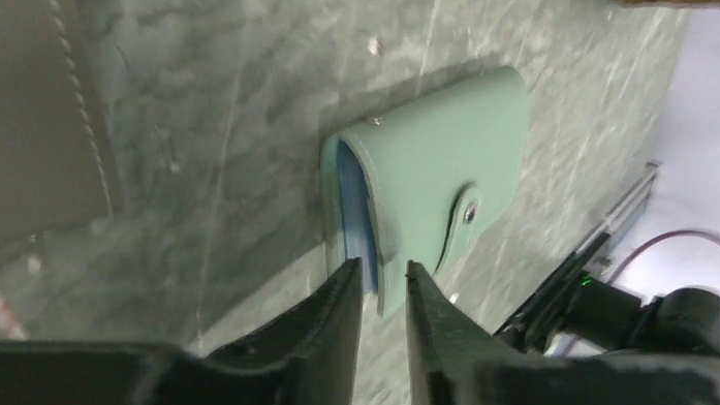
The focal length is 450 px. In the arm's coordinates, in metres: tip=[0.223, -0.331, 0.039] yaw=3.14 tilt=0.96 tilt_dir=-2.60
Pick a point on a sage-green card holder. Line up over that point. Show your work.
Sage-green card holder: pixel (423, 166)
Going straight down, the gripper lands at: (339, 248)
Gap right in the image ~ 0.026 m
Gap up in the image ~ 0.028 m
Image right, in the arm's axes = (cos(yaw), sin(yaw)) = (cos(3.14), sin(3.14)) = (-1.000, 0.002)
Image up, in the arm's axes = (-sin(yaw), cos(yaw)) = (-0.002, -1.000)
Move = gap right * image right + gap up * image up = 0.026 * (-1.000, 0.002) + 0.028 * (-0.002, -1.000) = (-0.026, -0.028) m
Goal = tip + move = (0.223, -0.331) + (-0.026, -0.028) = (0.197, -0.359) m
Length of the move = sqrt((-0.026)**2 + (-0.028)**2) = 0.038 m
Lined up already (within 0.02 m)? 0.038 >= 0.02, so no
